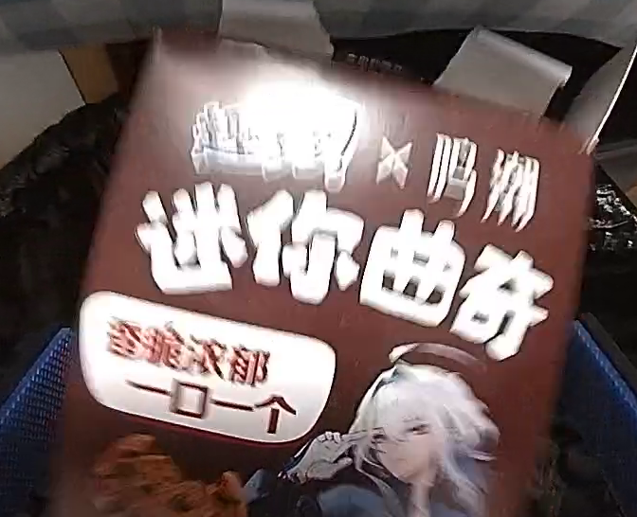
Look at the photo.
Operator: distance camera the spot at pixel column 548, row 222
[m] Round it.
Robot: It's 0.11 meters away.
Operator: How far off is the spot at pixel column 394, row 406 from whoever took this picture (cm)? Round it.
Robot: Approximately 10 centimeters.
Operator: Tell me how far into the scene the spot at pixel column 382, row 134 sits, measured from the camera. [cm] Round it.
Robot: The depth is 11 centimeters.
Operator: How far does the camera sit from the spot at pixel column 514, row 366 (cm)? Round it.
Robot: It's 10 centimeters away.
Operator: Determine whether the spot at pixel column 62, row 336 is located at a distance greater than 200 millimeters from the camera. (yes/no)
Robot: No
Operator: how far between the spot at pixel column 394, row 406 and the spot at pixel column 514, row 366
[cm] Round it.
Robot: I'd say 2 centimeters.
